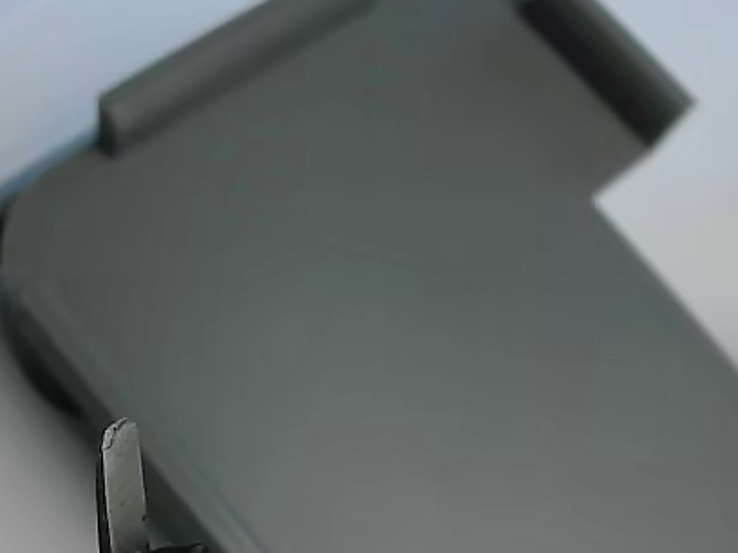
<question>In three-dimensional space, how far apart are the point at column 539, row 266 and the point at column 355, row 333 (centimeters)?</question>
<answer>5.3 cm</answer>
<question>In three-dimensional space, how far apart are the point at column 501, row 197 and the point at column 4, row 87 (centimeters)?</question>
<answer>15.1 cm</answer>
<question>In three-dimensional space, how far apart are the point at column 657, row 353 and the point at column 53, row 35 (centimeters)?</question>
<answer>20.1 cm</answer>
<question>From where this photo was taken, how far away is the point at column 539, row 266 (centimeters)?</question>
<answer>31.6 cm</answer>
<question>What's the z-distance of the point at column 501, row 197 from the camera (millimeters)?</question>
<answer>322 mm</answer>
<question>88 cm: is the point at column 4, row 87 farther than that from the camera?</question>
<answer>No</answer>
